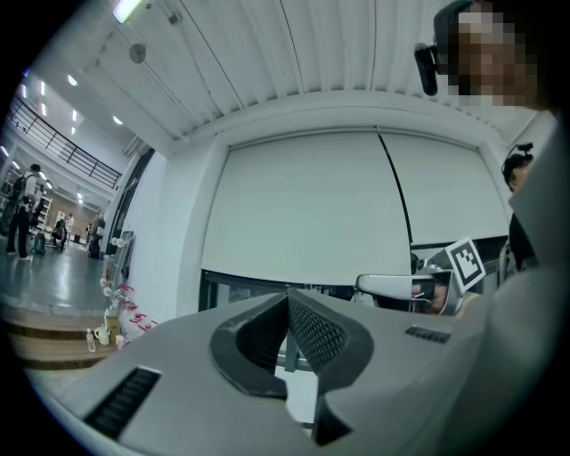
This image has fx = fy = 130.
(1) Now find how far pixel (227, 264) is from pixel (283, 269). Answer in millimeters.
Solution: 463 mm
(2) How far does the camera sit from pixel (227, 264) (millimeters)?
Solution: 999 mm
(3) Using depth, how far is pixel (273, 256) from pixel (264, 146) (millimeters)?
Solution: 1102 mm
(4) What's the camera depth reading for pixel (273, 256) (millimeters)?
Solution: 917 mm
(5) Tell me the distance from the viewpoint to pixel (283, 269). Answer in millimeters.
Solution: 876 mm
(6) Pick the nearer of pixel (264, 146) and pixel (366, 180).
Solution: pixel (366, 180)
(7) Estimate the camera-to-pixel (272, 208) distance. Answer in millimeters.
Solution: 1023 mm
